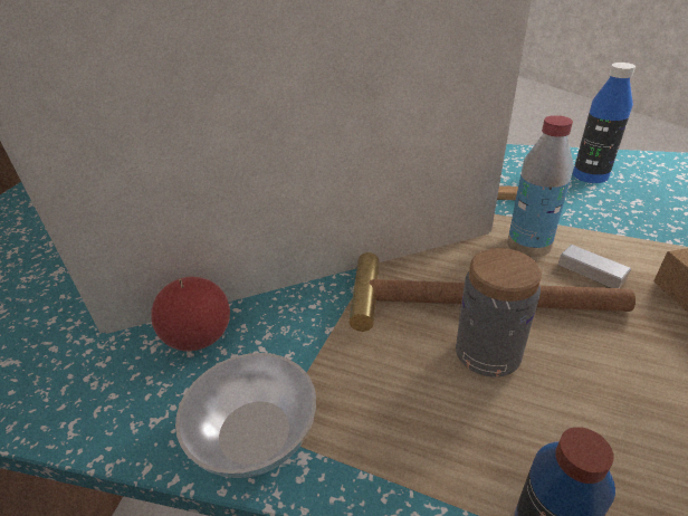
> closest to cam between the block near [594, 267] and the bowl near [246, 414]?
The bowl
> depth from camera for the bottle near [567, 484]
288 mm
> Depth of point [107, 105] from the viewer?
405 mm
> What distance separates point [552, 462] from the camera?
299 mm
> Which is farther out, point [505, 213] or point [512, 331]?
Point [505, 213]
